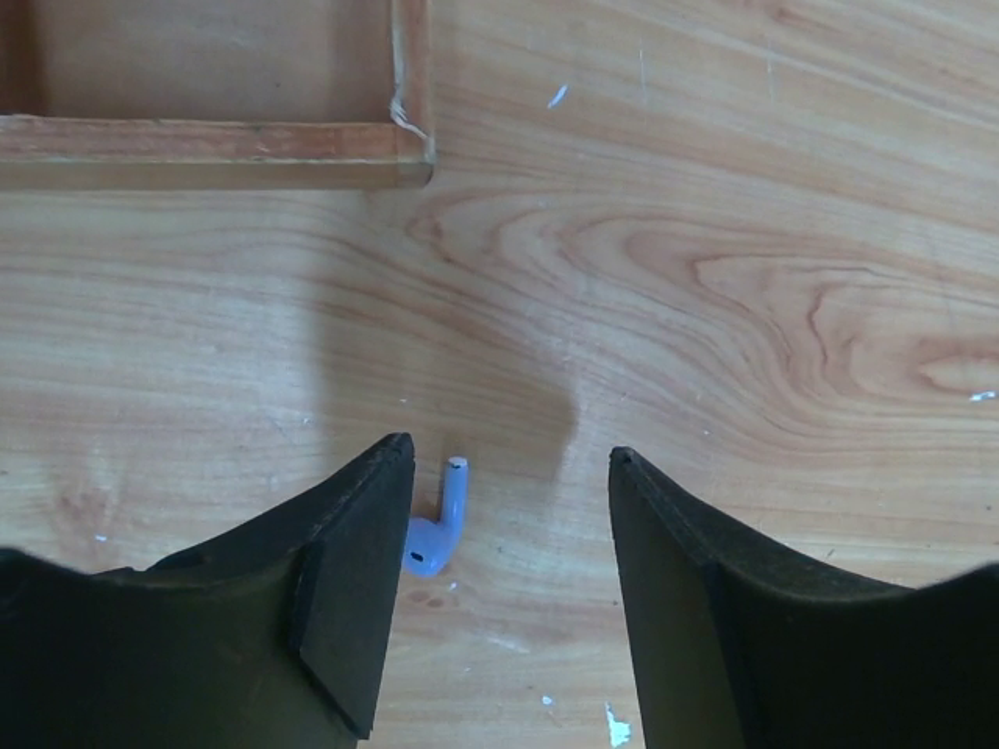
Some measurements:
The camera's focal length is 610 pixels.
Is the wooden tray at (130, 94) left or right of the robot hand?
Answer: left
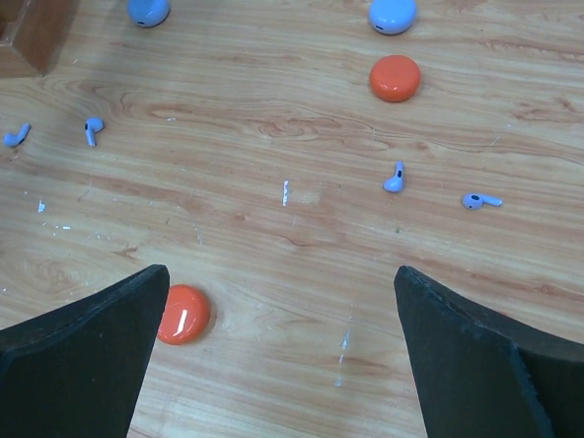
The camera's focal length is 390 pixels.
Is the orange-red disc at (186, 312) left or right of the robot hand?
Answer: left
